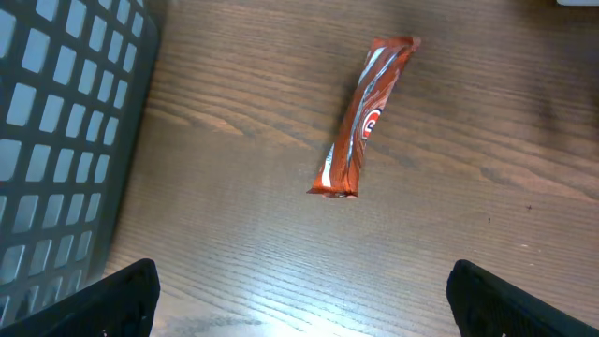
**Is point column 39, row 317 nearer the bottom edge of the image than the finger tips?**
Yes.

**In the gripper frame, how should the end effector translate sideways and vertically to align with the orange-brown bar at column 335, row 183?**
3.0 cm to the right, then 5.6 cm down.

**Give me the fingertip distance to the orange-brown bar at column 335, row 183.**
17.7 cm.

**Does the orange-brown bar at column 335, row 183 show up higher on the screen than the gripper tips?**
Yes.

